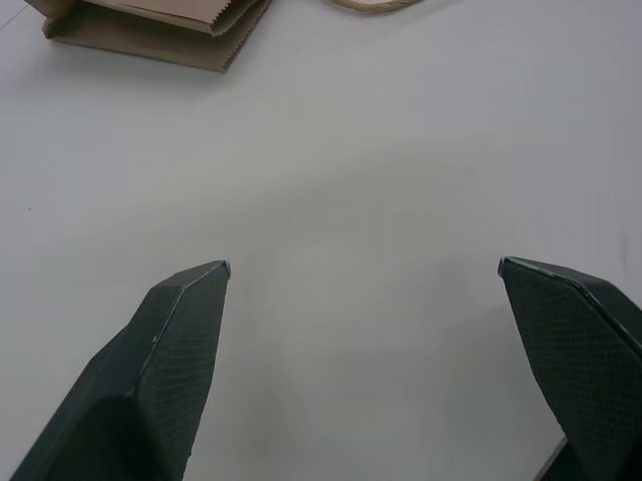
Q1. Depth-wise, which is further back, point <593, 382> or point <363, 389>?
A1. point <363, 389>

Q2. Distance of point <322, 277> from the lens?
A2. around 0.121 meters

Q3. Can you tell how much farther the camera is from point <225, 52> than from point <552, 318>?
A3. around 0.100 meters

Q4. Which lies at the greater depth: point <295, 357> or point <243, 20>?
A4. point <243, 20>

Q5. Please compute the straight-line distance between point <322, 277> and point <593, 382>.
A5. around 0.072 meters

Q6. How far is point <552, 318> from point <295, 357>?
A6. around 0.064 meters

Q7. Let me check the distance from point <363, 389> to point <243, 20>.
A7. around 0.171 meters

